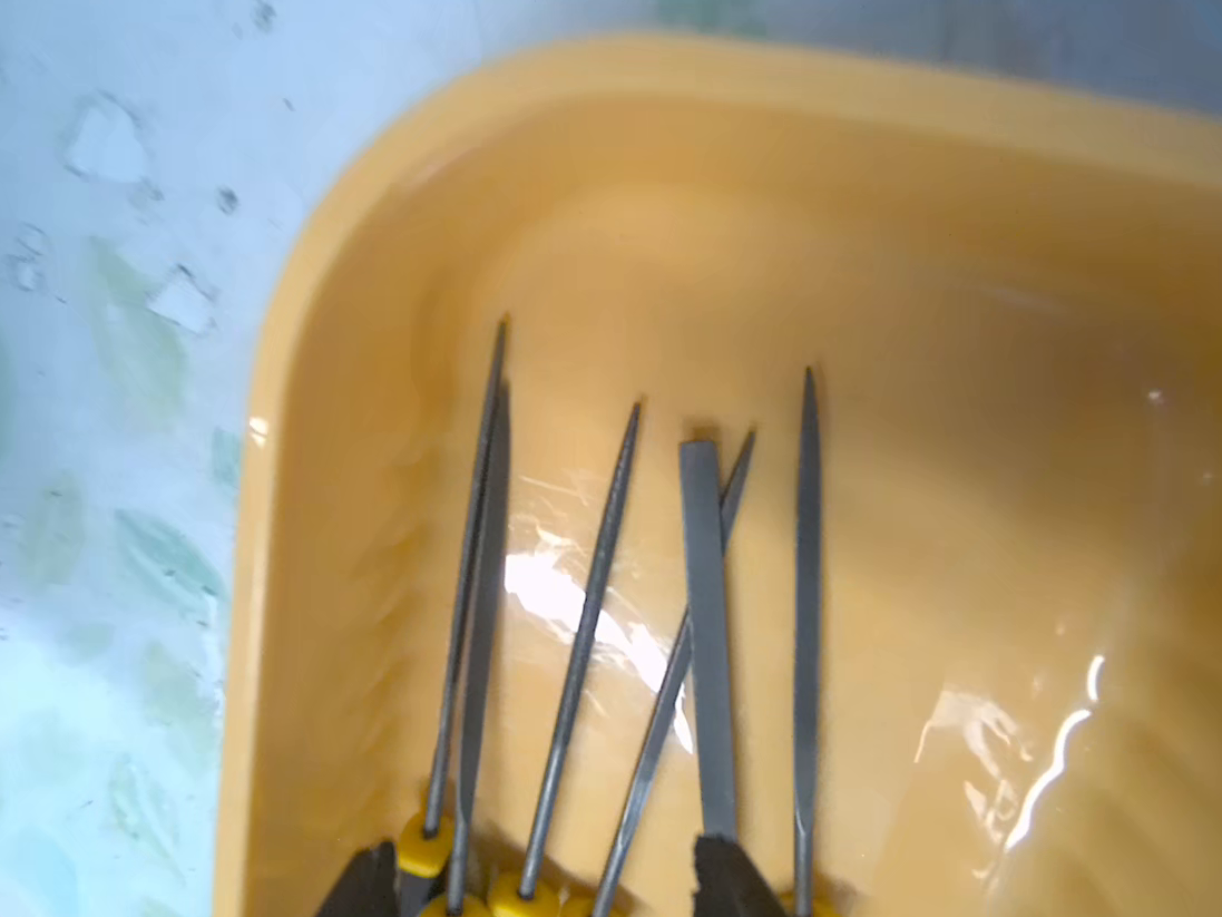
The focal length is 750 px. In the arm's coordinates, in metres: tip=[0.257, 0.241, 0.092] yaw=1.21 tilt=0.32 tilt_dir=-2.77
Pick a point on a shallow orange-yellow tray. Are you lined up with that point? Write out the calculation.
Shallow orange-yellow tray: at (1203, 364)
Spot straight below the gripper: (603, 612)
Error right in the image: about 0.103 m
Error up in the image: about 0.055 m
Image right, in the arm's axes = (cos(yaw), sin(yaw)) = (cos(1.21), sin(1.21)) = (0.353, 0.936)
Image up, in the arm's axes = (-sin(yaw), cos(yaw)) = (-0.936, 0.353)
Move = error right * image right + error up * image up = 0.103 * (0.353, 0.936) + 0.055 * (-0.936, 0.353) = (-0.015, 0.116) m
Target = tip + move = (0.257, 0.241) + (-0.015, 0.116) = (0.242, 0.357) m
Length of the move = sqrt((-0.015)^2 + 0.116^2) = 0.117 m
Lined up (within 0.02 m)? 0.117 >= 0.02, so no
